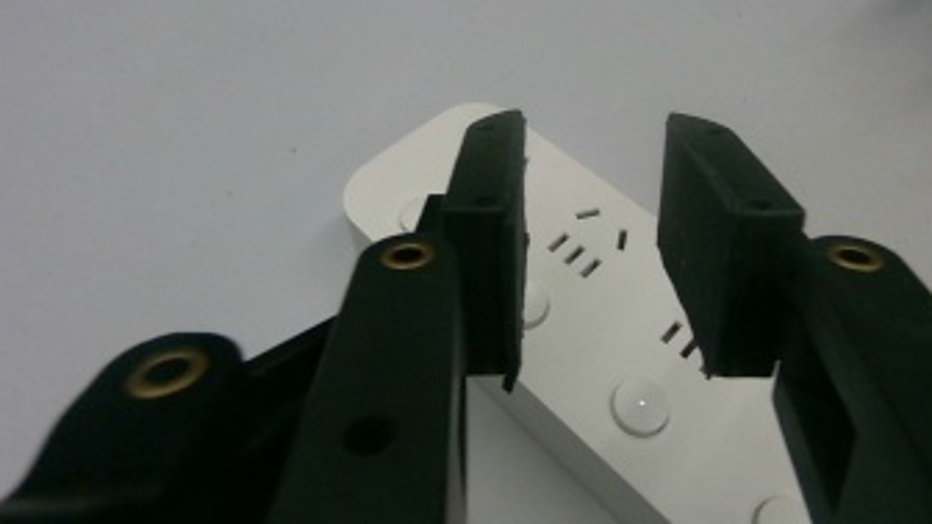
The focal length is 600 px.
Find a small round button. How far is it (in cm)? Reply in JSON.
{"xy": [639, 403], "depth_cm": 15.4}
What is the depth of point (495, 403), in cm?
18.4
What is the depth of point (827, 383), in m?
0.07
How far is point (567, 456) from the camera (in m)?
0.16
